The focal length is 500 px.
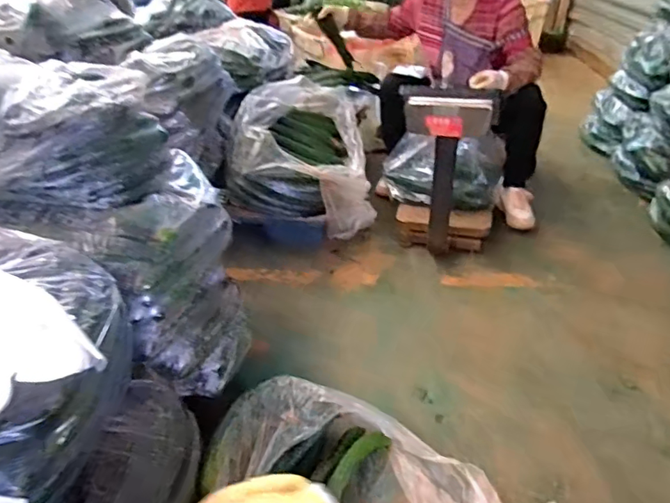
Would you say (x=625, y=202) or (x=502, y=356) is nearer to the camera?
(x=502, y=356)

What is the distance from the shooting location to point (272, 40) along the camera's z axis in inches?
83.89

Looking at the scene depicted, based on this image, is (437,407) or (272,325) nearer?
(437,407)

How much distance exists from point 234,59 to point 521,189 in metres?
1.126

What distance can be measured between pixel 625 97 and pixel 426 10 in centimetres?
95.7

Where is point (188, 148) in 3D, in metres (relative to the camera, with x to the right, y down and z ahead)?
(-0.423, -0.294, 1.431)

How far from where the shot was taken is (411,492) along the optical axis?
3.201 feet

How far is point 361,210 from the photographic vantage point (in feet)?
5.442

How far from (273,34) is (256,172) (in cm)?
95.9

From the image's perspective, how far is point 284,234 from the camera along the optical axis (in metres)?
1.597

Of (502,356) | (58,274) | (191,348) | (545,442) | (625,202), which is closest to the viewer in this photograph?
(58,274)

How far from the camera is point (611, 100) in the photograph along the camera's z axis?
219.5 centimetres

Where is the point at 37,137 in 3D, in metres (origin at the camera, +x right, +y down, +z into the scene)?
(-0.481, -0.184, 0.790)

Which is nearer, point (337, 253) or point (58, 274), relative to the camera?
point (58, 274)

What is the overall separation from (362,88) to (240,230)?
83.4 centimetres

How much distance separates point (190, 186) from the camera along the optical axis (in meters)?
1.066

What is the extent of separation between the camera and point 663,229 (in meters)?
1.703

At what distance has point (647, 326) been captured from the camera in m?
1.392

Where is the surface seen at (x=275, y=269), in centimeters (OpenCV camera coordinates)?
(-18.3, 5.5, 151.7)

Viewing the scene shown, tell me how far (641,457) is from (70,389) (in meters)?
1.076

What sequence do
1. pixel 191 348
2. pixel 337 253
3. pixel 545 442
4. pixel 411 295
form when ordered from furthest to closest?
pixel 337 253 > pixel 411 295 > pixel 545 442 > pixel 191 348

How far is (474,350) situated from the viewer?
130.1cm

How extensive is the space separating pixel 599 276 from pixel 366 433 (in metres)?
0.960
